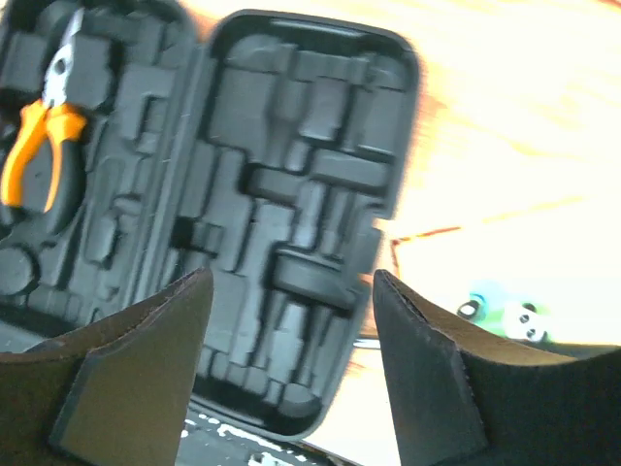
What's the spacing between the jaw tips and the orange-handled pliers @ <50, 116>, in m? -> 0.233 metres.
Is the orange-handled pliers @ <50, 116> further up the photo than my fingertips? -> Yes.
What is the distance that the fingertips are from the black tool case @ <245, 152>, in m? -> 0.130 metres.
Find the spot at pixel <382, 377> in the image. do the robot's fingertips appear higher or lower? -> Higher.
